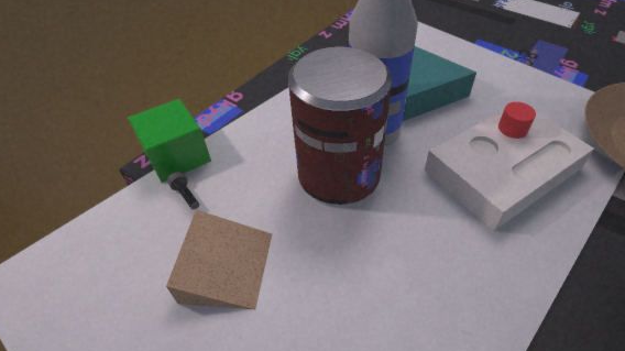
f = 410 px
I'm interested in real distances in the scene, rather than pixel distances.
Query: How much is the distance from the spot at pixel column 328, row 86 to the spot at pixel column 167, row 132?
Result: 15.5 cm
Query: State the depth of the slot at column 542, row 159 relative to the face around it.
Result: 0.5 cm
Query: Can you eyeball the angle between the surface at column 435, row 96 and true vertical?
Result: 0 deg
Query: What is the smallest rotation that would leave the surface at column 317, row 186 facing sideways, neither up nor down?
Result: 0 deg
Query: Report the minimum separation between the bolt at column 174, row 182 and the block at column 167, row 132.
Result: 0.8 cm
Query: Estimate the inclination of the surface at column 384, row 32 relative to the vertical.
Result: 24 deg
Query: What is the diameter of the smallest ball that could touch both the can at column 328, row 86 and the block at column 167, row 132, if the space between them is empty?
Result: 8.2 cm
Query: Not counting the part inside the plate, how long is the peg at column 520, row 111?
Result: 2.1 cm
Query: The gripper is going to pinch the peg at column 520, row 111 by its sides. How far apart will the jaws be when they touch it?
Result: 2.7 cm
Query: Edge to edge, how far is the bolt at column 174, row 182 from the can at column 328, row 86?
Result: 8.5 cm
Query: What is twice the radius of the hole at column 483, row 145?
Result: 2.5 cm
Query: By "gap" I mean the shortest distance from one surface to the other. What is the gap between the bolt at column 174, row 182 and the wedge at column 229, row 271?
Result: 2.0 cm
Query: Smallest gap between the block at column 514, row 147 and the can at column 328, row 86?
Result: 4.1 cm
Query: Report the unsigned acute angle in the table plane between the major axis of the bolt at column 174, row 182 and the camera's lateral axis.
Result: 54 deg
